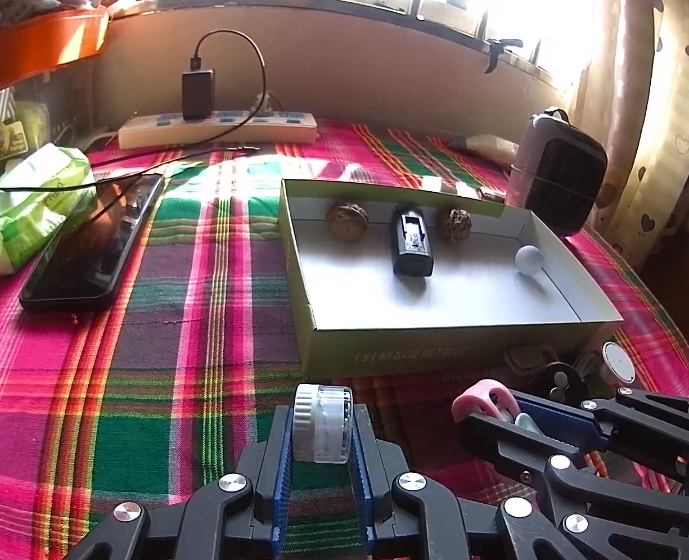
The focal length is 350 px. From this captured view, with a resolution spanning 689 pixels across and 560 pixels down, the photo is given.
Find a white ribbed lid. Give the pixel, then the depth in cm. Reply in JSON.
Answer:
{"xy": [322, 423], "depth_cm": 10.0}

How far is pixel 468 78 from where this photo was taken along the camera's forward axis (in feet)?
1.79

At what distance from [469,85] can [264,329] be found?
0.61 meters

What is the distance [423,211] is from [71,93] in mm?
511

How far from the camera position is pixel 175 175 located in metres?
0.30

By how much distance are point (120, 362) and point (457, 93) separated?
66.1 cm

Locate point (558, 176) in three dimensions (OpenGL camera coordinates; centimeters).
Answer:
(23.3, 12.0, -31.5)

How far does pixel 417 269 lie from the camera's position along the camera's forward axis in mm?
229

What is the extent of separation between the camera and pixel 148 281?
0.19 m

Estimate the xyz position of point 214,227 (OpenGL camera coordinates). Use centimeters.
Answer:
(-9.4, 4.0, -23.9)

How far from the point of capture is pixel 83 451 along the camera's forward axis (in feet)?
0.35

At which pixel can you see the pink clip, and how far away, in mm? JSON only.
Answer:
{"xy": [480, 400], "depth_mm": 127}

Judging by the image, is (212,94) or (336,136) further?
(336,136)

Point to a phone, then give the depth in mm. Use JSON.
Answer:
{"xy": [92, 248], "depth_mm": 193}

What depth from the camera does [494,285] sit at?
251mm

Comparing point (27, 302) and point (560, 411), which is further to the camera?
point (27, 302)

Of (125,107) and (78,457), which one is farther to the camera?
(125,107)

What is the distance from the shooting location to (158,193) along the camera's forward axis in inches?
10.13

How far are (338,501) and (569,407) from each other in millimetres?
103

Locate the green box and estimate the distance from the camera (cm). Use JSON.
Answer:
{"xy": [433, 346], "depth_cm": 15.7}

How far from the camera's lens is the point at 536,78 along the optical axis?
555mm
